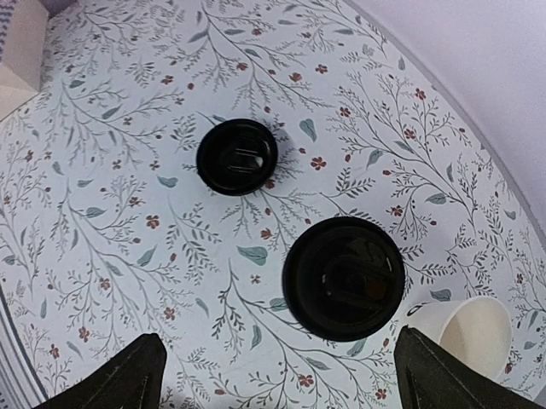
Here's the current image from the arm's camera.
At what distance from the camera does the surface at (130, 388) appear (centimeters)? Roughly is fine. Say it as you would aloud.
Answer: seven centimetres
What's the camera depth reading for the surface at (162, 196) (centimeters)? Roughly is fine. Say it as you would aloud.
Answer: thirty-two centimetres
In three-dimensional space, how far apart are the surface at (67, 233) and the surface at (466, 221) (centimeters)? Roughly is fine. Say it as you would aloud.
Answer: fifty-one centimetres
